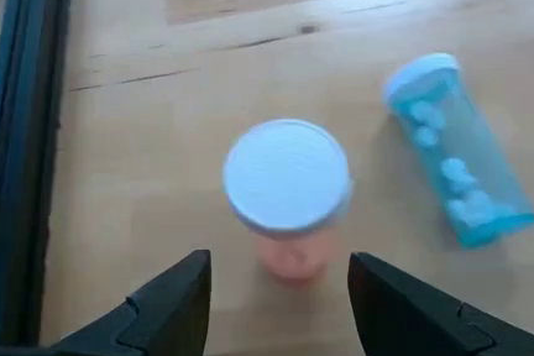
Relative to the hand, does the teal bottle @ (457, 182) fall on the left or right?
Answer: right
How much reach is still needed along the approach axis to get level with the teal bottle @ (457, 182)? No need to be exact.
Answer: about 3 cm
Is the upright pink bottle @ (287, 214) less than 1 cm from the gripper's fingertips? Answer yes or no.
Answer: no
